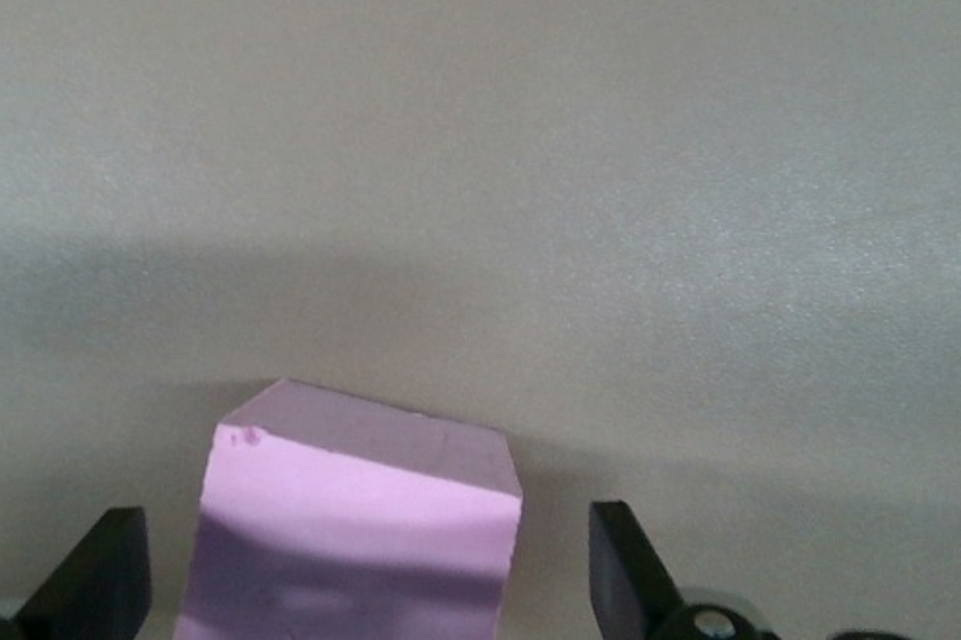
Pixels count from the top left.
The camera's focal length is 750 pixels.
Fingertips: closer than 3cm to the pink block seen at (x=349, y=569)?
yes

